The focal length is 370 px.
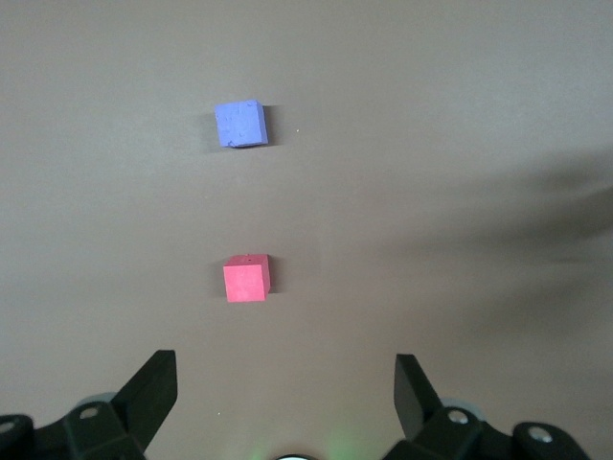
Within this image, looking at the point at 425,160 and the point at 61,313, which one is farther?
the point at 61,313

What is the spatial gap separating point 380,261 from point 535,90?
1.144 ft

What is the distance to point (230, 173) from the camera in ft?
1.968

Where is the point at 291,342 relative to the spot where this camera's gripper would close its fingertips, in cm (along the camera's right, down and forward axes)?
(-2.1, 13.0, 49.3)

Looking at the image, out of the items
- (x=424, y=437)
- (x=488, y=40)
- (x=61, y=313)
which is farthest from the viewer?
(x=61, y=313)

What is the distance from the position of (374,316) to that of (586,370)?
1.264ft

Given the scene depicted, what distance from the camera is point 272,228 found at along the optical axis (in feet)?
2.019

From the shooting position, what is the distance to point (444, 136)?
0.573 metres

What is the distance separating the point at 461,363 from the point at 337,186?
1.251 ft

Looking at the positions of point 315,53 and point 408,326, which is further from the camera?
point 408,326

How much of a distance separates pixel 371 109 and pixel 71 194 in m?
0.512

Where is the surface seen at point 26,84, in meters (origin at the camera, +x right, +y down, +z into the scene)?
(-0.449, -0.237, 0.584)

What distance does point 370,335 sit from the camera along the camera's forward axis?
647 mm

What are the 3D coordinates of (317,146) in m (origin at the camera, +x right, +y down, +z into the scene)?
(0.013, -0.139, 0.585)

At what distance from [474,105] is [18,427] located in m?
0.620

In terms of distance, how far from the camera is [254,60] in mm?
562

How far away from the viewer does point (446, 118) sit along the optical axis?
1.862ft

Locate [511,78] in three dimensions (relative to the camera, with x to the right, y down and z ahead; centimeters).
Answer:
(30.3, -23.4, 55.1)

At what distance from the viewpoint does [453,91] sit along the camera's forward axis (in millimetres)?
559

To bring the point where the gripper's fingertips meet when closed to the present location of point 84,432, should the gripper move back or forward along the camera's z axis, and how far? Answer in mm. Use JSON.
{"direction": "back", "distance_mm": 63}

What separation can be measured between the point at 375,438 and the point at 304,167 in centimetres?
51.6

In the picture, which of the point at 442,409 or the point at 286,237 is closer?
the point at 442,409

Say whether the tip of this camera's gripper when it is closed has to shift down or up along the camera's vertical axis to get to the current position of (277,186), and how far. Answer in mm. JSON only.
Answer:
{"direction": "up", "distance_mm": 139}

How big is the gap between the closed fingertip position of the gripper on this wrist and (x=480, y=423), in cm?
8.5

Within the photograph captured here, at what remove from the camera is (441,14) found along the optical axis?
538 millimetres

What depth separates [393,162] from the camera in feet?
1.919

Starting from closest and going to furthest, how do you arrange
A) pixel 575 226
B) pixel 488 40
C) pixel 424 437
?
pixel 424 437 → pixel 488 40 → pixel 575 226
